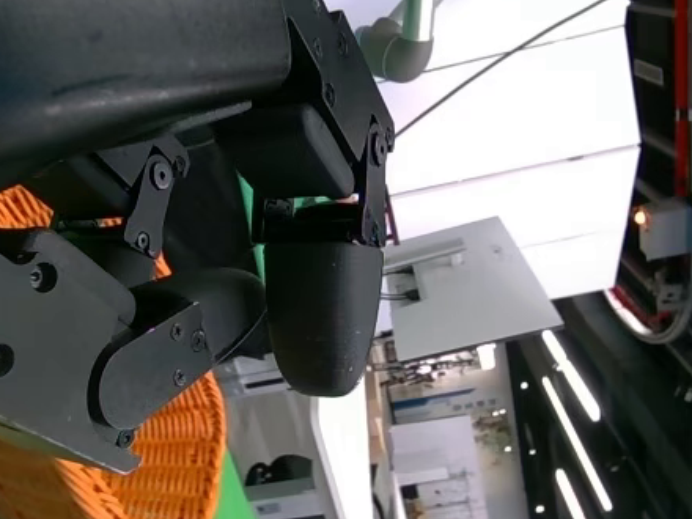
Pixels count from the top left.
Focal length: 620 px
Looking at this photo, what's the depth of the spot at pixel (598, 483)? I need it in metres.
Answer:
5.31 m or so.
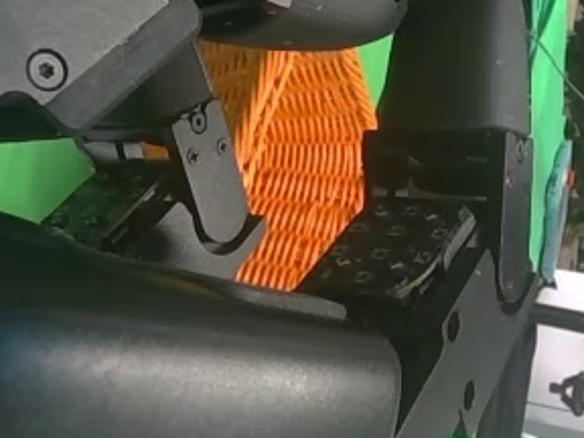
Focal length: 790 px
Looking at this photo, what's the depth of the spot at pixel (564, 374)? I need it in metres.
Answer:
1.57 m or so.
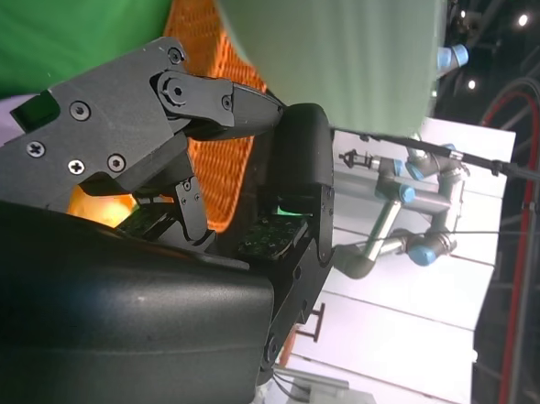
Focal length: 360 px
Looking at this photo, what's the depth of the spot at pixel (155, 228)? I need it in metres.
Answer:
0.17 m or so.
